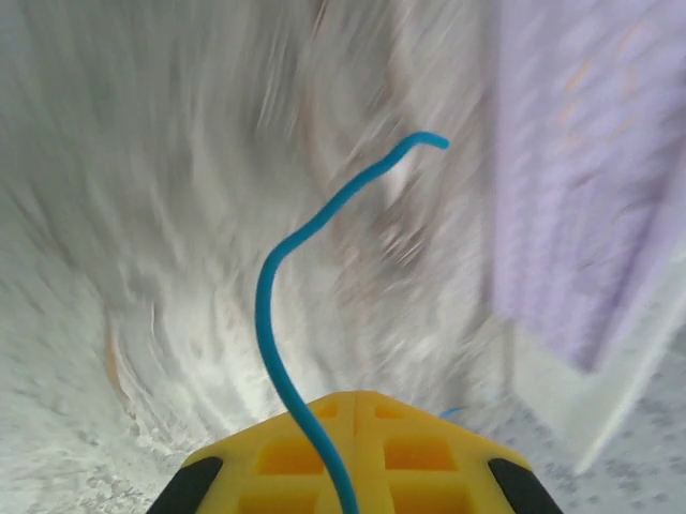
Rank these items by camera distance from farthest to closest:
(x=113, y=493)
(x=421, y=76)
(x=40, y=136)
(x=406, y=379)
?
1. (x=406, y=379)
2. (x=421, y=76)
3. (x=113, y=493)
4. (x=40, y=136)

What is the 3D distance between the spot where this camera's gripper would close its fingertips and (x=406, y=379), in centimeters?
17.2

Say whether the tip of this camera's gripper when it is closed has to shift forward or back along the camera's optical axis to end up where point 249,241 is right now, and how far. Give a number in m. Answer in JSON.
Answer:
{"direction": "forward", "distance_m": 0.029}

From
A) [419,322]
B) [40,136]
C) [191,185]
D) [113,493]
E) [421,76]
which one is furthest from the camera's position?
[419,322]

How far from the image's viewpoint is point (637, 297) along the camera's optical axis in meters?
0.184

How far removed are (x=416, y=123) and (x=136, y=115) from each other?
0.101 metres

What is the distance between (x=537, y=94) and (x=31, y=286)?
6.90 inches

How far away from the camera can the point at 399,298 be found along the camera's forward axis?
0.673ft

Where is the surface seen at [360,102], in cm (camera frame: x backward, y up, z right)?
(-13.1, 4.9, 0.4)

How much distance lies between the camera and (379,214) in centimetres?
16.4

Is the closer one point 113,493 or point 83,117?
point 83,117

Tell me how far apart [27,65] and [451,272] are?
207 mm

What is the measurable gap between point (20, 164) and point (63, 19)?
2.6 cm

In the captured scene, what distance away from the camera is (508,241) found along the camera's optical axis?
9.48 inches

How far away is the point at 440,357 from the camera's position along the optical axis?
0.286 meters

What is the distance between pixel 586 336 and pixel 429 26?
0.187m

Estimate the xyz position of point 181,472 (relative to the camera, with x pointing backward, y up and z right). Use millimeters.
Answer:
(-61, -31, -24)

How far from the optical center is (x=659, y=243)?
0.159m

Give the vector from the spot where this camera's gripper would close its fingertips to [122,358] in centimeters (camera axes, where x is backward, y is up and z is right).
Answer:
(-1.4, 0.9, -5.9)

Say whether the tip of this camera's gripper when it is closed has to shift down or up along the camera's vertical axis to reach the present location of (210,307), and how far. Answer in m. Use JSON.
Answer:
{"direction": "up", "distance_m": 0.021}

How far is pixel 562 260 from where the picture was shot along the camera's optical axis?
21.3 cm

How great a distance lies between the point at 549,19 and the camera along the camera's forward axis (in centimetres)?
14.2

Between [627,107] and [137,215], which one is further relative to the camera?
[627,107]

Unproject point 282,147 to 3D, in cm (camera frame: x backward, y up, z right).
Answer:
(-11.6, 3.1, -1.8)

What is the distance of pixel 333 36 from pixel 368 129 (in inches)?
1.27

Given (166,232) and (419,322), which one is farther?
(419,322)

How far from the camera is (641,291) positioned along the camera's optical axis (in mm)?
181
